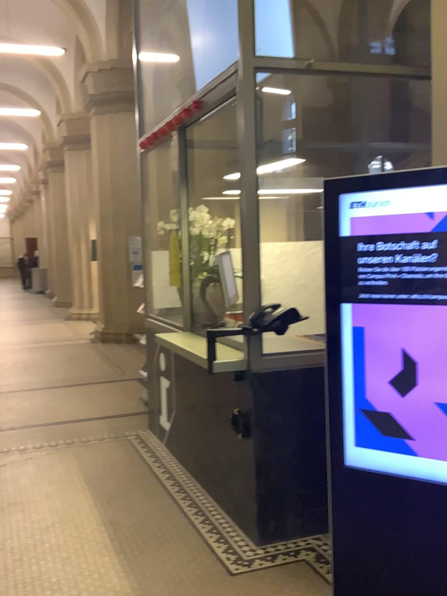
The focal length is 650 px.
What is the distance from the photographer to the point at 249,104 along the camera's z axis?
3.29 m

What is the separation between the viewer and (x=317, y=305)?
3481 millimetres

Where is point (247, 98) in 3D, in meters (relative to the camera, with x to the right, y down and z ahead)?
(0.12, -1.01, 3.29)

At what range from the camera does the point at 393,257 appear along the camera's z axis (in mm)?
2502

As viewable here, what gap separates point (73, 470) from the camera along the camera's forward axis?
452cm

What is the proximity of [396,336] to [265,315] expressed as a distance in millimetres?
903

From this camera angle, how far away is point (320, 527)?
3.47 m

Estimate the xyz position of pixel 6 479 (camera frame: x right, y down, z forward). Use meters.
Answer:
(-1.46, 1.22, 4.35)

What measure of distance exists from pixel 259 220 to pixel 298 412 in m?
1.04

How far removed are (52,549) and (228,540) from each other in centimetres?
92

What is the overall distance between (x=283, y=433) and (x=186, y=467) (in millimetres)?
1319

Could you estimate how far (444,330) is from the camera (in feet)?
7.94

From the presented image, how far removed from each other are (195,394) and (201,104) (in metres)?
1.84

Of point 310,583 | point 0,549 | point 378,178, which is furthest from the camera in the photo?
point 0,549

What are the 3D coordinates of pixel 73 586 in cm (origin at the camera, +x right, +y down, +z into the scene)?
(-69, 133, 299)

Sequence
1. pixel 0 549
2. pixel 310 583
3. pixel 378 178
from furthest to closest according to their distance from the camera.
pixel 0 549
pixel 310 583
pixel 378 178

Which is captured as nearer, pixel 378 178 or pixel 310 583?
pixel 378 178

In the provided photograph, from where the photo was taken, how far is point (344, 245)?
2.63 m

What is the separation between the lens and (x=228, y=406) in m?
3.75

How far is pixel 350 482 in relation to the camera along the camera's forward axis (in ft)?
8.72

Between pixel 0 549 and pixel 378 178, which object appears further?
pixel 0 549

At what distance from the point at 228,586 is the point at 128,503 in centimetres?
116
